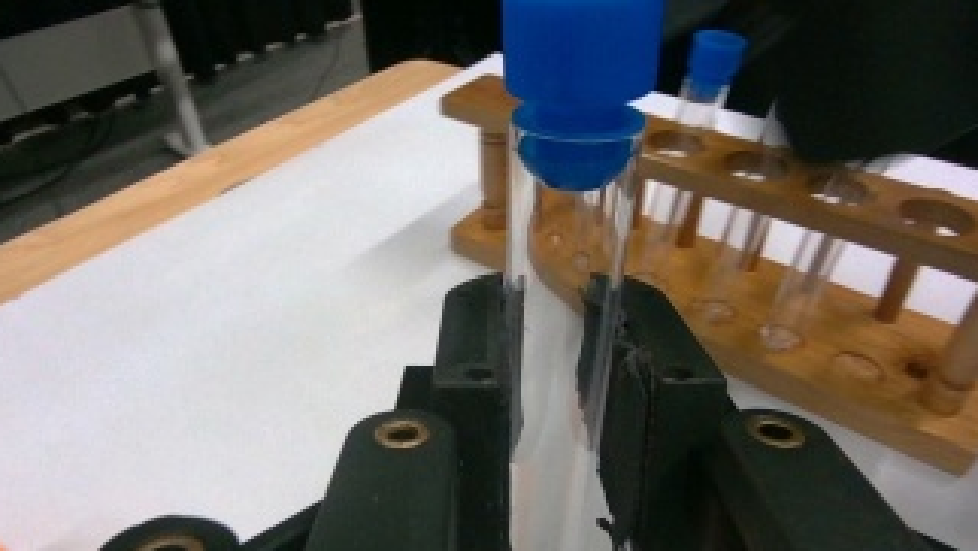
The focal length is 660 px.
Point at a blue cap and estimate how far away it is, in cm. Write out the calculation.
Position in the image: (716, 52)
Opposite edges: (702, 95), (723, 32)
Span in the image = sqrt((723 - 702)**2 + (95 - 32)**2) = 66 px
True span ~ 2.2 cm
Distance from the camera = focal length * true span / span in the image = 660 * 2.2 / 66 = 22.0 cm
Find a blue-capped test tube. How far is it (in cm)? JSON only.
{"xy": [582, 13], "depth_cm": 5.1}
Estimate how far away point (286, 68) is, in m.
2.21
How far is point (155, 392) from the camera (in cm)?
27.9
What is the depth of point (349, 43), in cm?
237.8
